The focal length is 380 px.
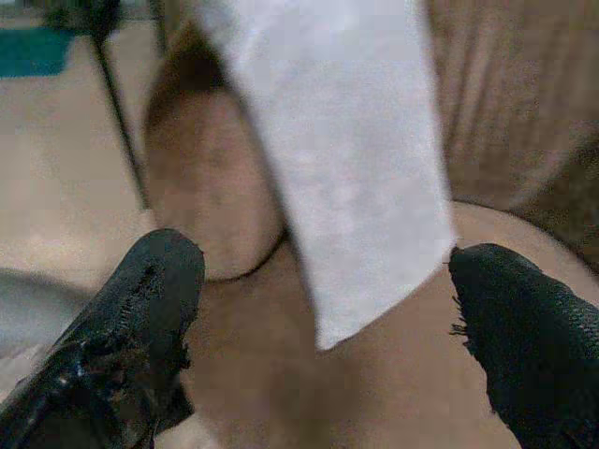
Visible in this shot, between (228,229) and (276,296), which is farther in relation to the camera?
(276,296)

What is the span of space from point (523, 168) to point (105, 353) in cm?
66.4

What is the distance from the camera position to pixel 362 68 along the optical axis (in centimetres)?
36.4

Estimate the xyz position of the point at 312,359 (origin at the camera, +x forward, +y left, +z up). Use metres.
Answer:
(0.458, -0.016, -0.163)

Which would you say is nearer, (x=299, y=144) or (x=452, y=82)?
(x=299, y=144)

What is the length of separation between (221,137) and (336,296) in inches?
8.67

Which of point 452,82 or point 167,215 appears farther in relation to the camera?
point 452,82

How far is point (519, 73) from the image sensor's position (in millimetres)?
535

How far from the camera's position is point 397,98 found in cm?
39.4

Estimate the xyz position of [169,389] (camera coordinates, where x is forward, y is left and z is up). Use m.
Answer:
(0.081, 0.027, -0.035)

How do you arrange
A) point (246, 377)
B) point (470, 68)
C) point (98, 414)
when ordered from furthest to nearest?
point (470, 68) > point (246, 377) > point (98, 414)

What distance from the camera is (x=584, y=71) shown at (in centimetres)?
52.2

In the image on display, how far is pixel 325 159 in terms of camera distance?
1.258 feet

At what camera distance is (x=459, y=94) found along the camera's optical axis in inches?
21.48

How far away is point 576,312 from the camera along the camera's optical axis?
68 mm

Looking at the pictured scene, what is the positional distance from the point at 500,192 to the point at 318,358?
16.18 inches

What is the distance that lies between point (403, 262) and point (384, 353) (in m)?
0.11

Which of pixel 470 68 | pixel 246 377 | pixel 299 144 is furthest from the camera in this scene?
pixel 470 68

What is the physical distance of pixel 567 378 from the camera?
6.6 cm

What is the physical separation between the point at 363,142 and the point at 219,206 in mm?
164

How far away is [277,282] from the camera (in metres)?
0.52

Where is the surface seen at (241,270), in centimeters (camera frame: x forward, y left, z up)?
(47.6, 7.0, -6.0)

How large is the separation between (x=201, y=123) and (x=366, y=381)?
0.34 meters
